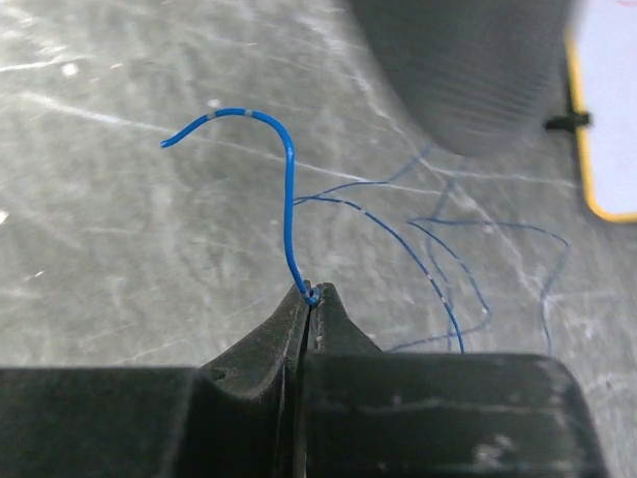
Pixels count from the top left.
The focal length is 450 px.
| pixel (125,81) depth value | 31.3 centimeters |
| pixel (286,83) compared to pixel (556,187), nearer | Pixel (286,83) |
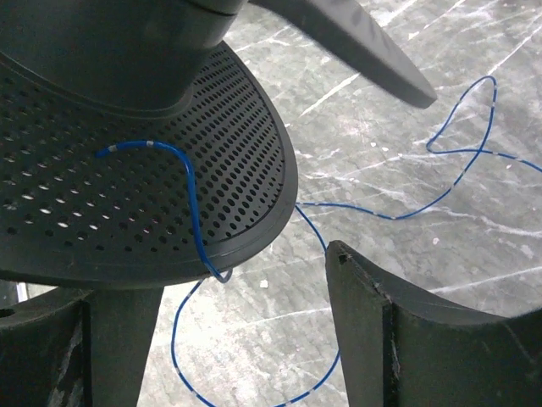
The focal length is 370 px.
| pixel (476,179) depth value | 27.1 centimeters |
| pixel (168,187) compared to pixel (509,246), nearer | Pixel (168,187) |
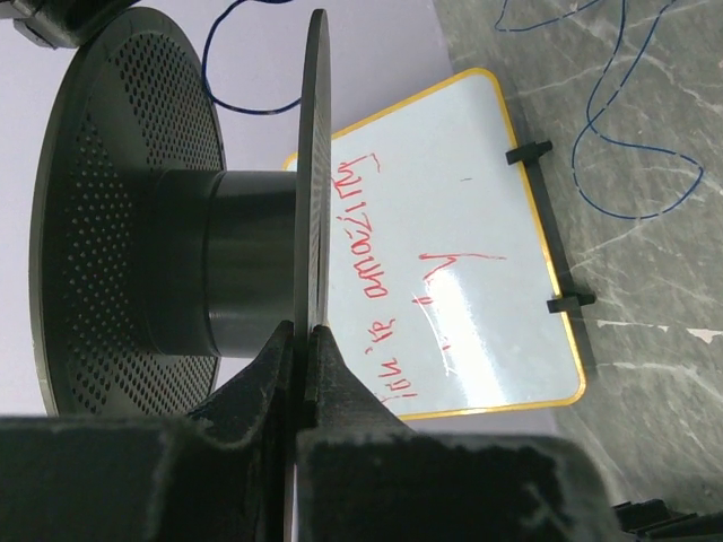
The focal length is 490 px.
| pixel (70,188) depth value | 12.4 centimeters |
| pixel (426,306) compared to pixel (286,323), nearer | Pixel (286,323) |
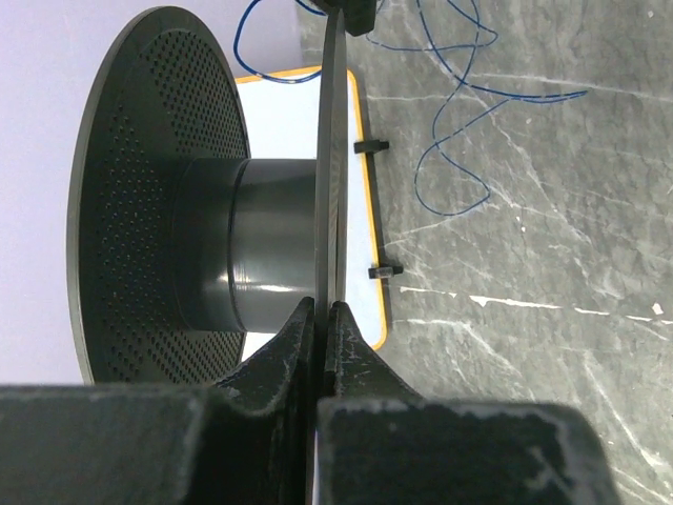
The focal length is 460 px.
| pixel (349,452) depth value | 3.2 centimeters |
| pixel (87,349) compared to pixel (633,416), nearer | Pixel (87,349) |
